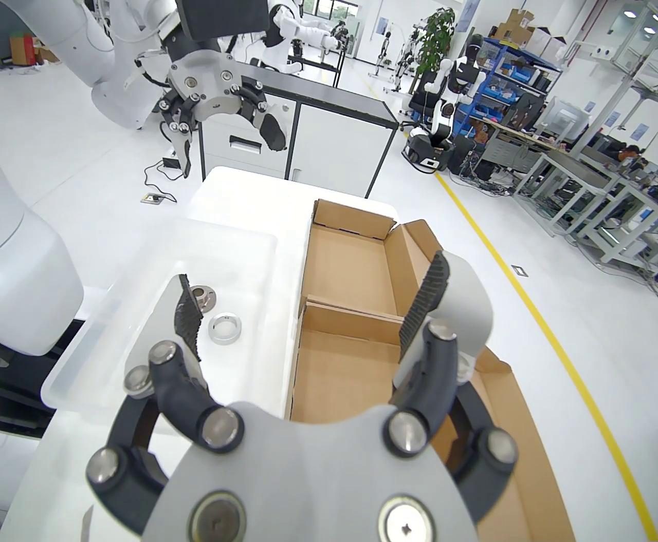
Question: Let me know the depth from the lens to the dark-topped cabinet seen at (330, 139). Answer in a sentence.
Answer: Measured from the camera, the dark-topped cabinet seen at (330, 139) is 95.7 centimeters away.

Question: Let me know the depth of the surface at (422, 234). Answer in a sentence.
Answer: Measured from the camera, the surface at (422, 234) is 66.1 centimeters away.

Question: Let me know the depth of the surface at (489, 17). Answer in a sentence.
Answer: Measured from the camera, the surface at (489, 17) is 371.6 centimeters away.

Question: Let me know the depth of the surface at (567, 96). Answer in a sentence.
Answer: Measured from the camera, the surface at (567, 96) is 404.7 centimeters away.

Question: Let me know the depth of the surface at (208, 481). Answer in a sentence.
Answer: Measured from the camera, the surface at (208, 481) is 5.0 centimeters away.

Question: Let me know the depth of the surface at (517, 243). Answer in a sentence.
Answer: Measured from the camera, the surface at (517, 243) is 253.0 centimeters away.

